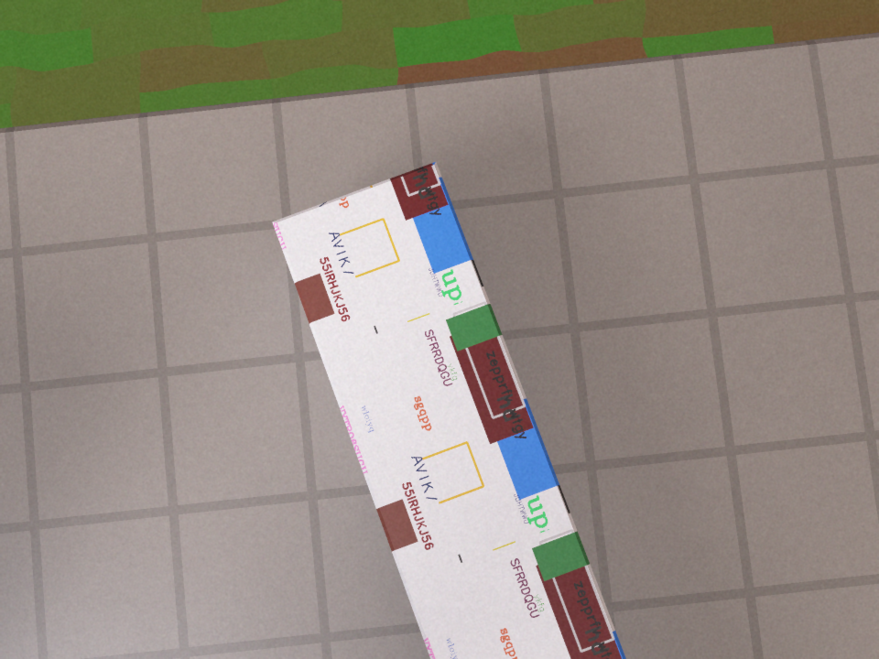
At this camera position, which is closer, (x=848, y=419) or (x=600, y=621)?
(x=600, y=621)

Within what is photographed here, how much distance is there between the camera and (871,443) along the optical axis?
1.258ft

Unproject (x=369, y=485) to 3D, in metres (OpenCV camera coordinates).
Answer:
(-0.017, 0.037, 0.348)

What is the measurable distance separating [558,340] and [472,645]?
8.9cm

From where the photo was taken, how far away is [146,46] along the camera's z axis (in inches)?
52.63

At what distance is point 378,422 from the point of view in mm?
350

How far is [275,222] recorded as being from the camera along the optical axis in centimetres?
35.8

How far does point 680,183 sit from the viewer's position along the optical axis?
39.5 cm

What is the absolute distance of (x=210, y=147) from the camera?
15.71 inches

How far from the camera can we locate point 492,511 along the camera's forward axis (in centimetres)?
34.6

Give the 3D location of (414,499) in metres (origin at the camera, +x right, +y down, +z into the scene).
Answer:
(-0.006, 0.041, 0.347)

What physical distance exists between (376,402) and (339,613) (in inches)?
2.56

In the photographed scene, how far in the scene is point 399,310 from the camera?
0.354m

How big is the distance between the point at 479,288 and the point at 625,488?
7.1 centimetres

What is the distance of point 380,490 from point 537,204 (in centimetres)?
9.5

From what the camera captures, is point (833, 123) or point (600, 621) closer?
point (600, 621)

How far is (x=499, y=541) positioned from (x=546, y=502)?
0.047ft

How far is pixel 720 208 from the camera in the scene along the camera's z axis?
0.393 metres

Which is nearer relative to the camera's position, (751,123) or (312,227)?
(312,227)

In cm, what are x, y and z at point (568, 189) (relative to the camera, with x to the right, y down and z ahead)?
(3.5, -3.8, 39.5)

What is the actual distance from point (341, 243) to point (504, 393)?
54 millimetres
